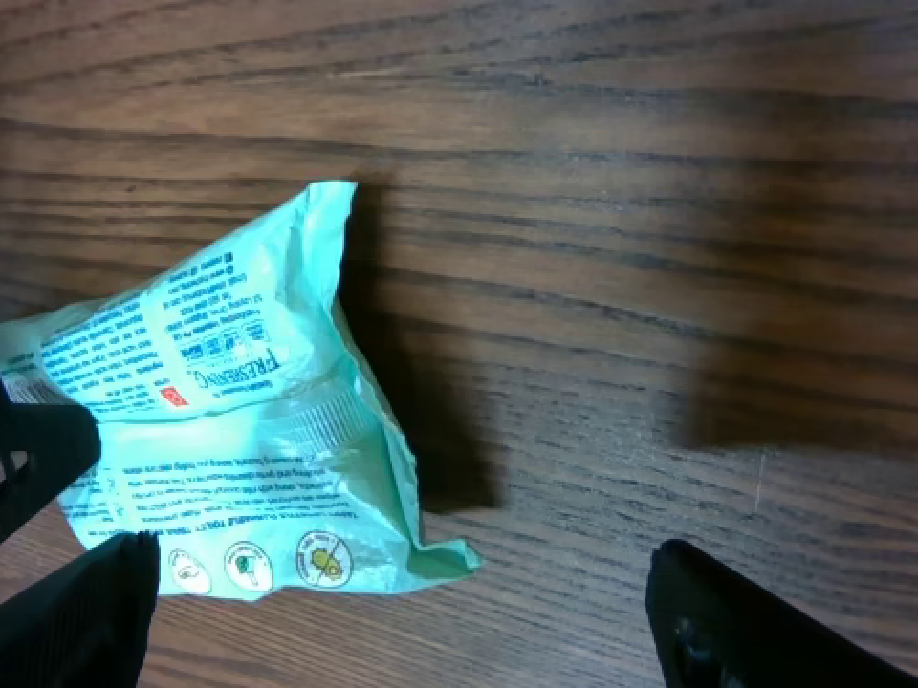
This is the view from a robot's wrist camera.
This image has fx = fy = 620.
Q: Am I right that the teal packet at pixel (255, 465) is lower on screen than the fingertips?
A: No
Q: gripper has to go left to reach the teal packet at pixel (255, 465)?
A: Yes
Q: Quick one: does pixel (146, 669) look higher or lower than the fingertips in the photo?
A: Lower
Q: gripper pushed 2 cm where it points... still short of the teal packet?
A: Yes
